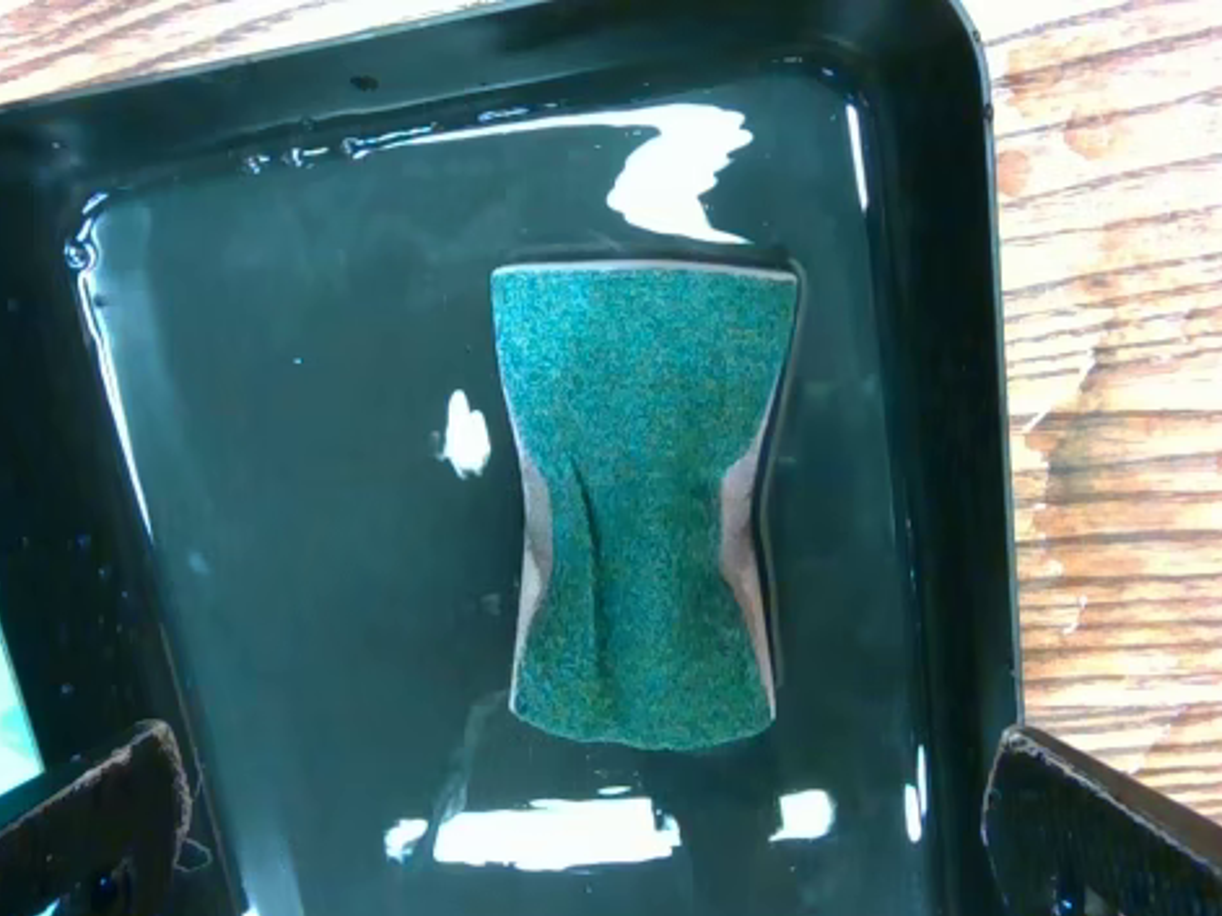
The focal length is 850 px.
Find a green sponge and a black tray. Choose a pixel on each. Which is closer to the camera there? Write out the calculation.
Green sponge: pixel (644, 346), depth: about 15.0 cm
Black tray: pixel (201, 245), depth: about 18.2 cm
Comparison: 15.0 < 18.2
Answer: green sponge
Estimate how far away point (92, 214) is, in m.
0.18
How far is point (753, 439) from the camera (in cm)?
15.6
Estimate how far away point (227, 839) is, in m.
0.21
